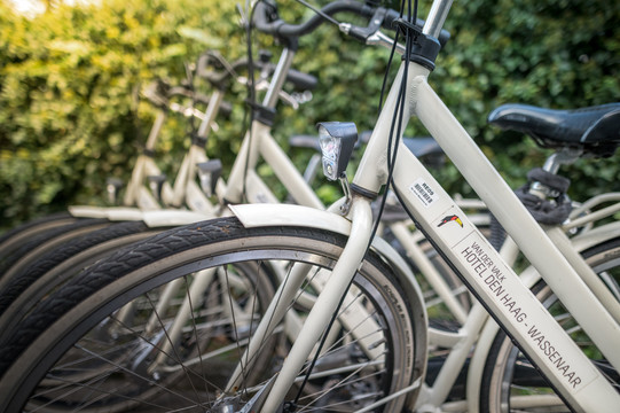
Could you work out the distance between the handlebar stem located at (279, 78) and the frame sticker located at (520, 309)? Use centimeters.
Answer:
57.4 cm
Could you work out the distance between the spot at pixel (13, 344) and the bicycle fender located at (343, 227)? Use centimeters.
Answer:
39.0 cm
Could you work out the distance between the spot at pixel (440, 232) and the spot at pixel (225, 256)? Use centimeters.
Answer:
27.0 cm
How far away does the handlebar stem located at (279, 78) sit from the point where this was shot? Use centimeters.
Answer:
99.5 cm
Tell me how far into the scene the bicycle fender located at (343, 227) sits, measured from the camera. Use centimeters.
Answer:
68.5 cm
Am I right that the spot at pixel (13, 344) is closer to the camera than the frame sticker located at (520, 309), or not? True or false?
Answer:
true
